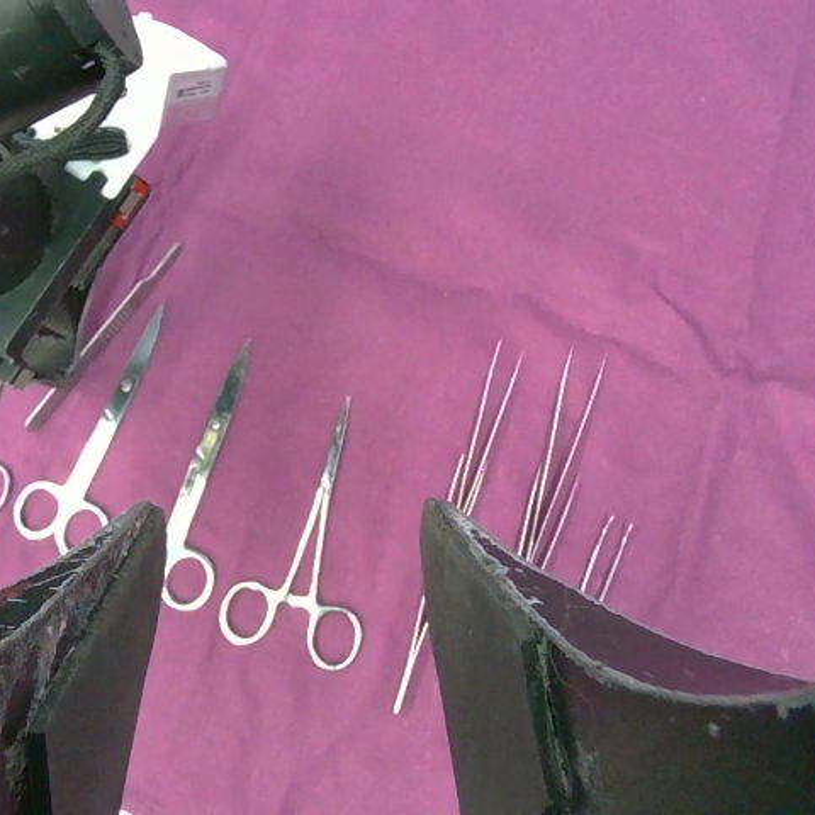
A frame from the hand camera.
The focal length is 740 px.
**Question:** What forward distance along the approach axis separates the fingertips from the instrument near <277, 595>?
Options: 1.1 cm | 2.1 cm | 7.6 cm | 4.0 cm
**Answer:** 7.6 cm

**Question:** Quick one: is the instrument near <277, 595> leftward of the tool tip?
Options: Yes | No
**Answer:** Yes

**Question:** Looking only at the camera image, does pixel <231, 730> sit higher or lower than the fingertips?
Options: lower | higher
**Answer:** lower

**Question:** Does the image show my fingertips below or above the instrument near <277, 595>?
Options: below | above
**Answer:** above

